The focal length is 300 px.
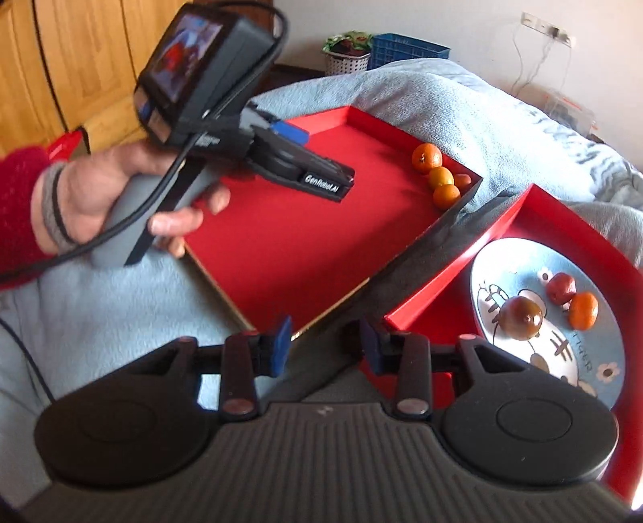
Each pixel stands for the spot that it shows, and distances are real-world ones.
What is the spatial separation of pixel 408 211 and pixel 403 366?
0.839ft

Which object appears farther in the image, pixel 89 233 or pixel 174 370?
pixel 89 233

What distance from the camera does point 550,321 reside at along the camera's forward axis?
0.230m

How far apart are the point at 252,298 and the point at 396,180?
0.722 ft

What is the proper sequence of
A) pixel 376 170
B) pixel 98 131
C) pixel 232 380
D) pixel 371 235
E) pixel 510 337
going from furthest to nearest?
pixel 98 131, pixel 376 170, pixel 371 235, pixel 510 337, pixel 232 380

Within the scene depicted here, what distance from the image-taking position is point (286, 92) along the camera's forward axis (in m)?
0.444

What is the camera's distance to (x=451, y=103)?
357 mm

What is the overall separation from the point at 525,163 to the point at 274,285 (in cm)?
44.4

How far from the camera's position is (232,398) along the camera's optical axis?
0.058 m

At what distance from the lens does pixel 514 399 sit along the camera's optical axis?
52 millimetres

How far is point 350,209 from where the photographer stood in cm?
30.2

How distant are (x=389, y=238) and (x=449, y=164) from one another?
158 mm

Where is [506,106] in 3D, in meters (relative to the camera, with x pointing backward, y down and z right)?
(-0.713, -0.427, 0.544)

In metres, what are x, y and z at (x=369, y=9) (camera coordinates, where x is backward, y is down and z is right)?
(-1.605, -1.680, 0.302)

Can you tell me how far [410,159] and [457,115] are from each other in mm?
96

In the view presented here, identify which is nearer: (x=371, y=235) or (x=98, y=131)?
(x=371, y=235)

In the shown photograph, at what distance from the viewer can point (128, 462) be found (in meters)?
0.033

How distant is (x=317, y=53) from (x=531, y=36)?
1647mm

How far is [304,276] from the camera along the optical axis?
0.243 m

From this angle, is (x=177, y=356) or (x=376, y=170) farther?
(x=376, y=170)

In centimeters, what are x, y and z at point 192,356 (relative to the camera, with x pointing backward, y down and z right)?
(-7.6, 3.2, -3.9)

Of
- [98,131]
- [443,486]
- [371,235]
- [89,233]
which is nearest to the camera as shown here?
[443,486]

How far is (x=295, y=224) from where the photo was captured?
281 mm
